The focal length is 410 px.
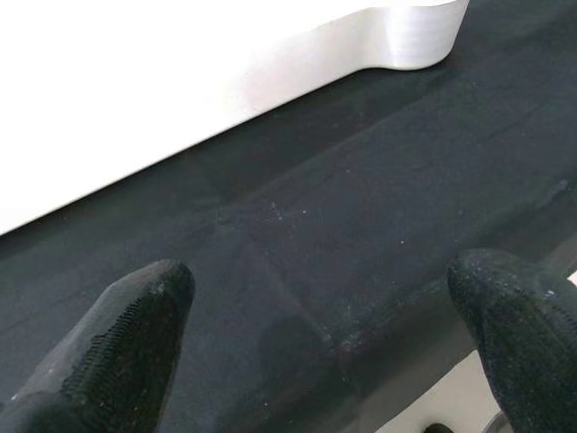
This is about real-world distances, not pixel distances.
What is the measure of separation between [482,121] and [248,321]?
0.577 feet

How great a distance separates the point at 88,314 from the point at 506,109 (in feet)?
0.815

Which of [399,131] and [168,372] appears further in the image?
[399,131]

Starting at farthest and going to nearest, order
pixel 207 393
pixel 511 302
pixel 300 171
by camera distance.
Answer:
pixel 300 171
pixel 207 393
pixel 511 302

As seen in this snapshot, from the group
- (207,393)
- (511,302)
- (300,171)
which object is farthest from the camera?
(300,171)

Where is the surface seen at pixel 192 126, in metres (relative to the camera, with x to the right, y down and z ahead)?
(-0.052, -0.049, 0.224)

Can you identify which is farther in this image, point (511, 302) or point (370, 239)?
point (370, 239)

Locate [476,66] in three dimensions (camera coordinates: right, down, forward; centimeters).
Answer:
(12.3, -9.9, 26.4)

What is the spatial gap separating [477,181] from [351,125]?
0.076 metres

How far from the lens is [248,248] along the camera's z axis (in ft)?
0.636

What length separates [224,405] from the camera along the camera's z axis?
15.5 centimetres

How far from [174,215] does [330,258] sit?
0.080 meters

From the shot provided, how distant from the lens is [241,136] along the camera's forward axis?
23.2 centimetres

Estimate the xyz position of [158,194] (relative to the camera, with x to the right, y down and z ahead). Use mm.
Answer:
(-66, -11, 211)

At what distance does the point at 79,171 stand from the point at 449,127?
0.201 m

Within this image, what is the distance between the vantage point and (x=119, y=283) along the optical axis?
8.4cm

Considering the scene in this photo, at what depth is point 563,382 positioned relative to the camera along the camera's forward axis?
0.204 feet

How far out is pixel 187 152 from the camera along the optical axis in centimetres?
22.7

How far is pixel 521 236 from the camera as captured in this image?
0.198 metres

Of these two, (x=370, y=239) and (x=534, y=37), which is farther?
(x=534, y=37)

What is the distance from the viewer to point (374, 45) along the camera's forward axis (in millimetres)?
249

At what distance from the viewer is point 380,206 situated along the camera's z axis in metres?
0.206

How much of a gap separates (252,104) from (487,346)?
187 millimetres
